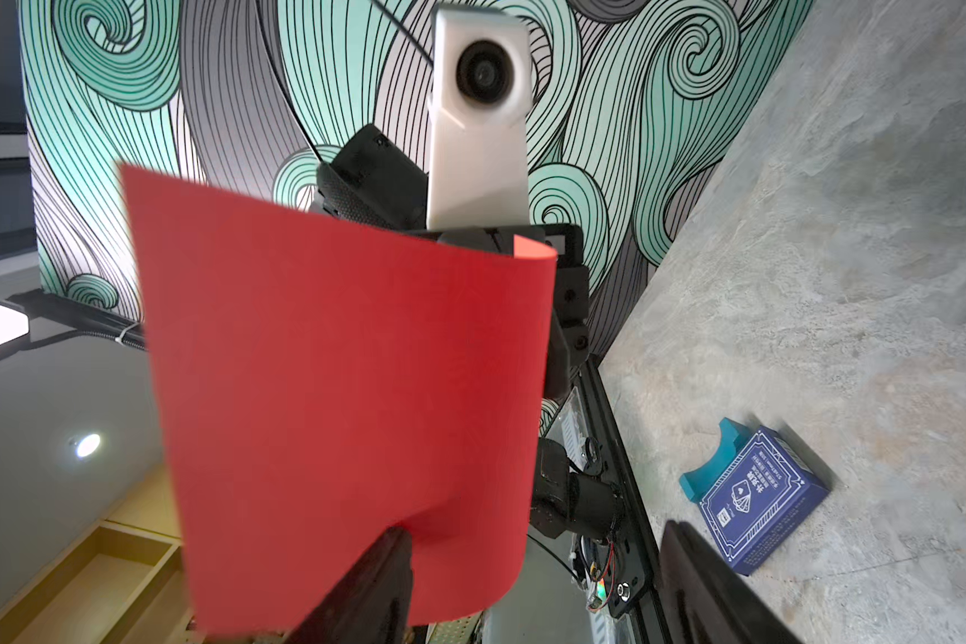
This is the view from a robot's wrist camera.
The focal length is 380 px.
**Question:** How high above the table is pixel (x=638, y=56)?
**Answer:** 157 millimetres

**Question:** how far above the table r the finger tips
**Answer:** 236 millimetres

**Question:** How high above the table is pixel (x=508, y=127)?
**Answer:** 279 millimetres

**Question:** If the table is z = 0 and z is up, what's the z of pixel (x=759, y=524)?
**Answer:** 19 millimetres

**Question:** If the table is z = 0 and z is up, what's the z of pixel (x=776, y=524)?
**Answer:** 15 millimetres

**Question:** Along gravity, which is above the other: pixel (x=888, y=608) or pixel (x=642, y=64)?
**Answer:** pixel (x=642, y=64)

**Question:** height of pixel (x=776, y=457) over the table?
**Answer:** 19 millimetres

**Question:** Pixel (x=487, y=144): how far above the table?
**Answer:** 285 millimetres

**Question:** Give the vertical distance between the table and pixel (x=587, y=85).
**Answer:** 207 millimetres

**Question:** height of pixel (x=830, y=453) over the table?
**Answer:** 0 millimetres

